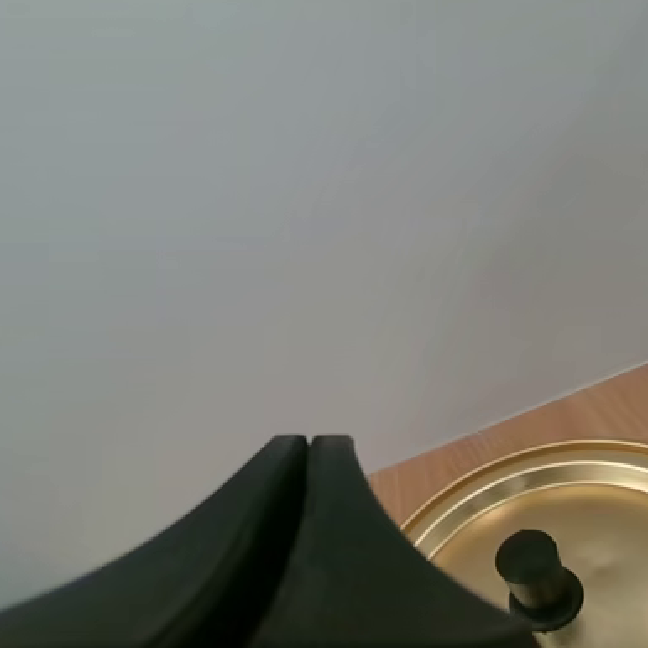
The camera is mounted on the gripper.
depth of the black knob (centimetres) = 21.9
